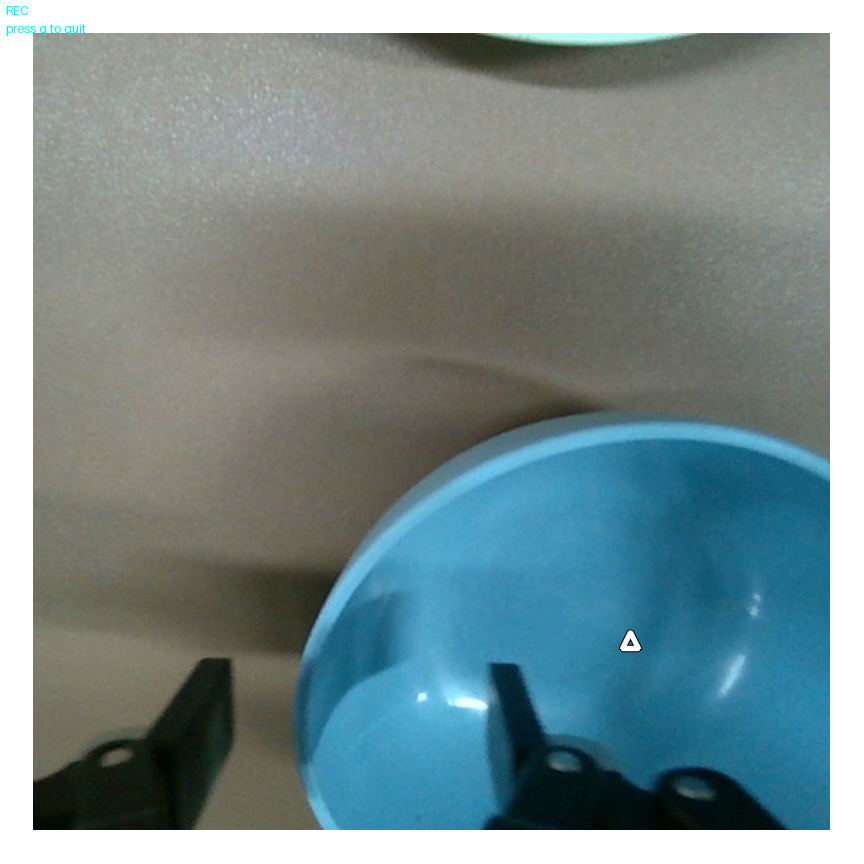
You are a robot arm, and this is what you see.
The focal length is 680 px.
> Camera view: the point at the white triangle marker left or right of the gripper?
right
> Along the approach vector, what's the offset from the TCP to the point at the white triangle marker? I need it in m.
0.025
